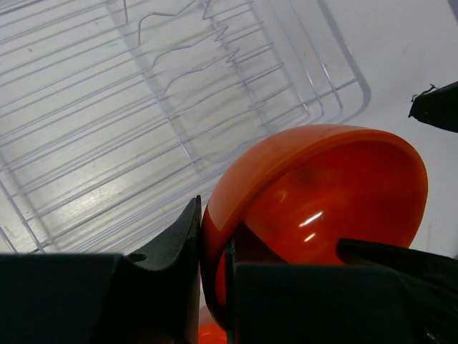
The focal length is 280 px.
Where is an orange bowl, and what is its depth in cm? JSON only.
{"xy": [313, 185], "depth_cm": 16.6}
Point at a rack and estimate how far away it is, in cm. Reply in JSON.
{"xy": [132, 99], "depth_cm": 34.6}
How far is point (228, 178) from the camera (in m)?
0.119
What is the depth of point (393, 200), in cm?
14.5
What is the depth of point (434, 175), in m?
0.451
